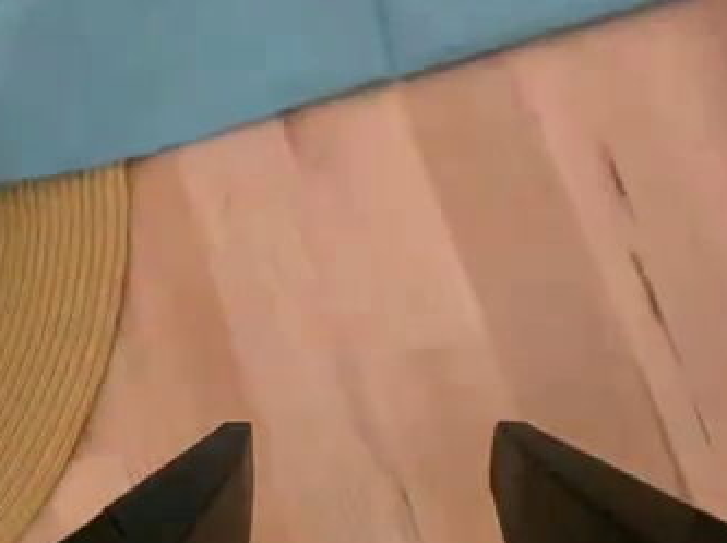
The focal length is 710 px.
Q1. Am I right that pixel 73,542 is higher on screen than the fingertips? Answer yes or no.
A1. No

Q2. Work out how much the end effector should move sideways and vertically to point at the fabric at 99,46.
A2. 9.5 centimetres left, then 6.2 centimetres up

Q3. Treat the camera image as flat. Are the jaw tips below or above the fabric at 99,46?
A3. Below

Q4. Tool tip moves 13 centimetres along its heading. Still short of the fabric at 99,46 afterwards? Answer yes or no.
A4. Yes

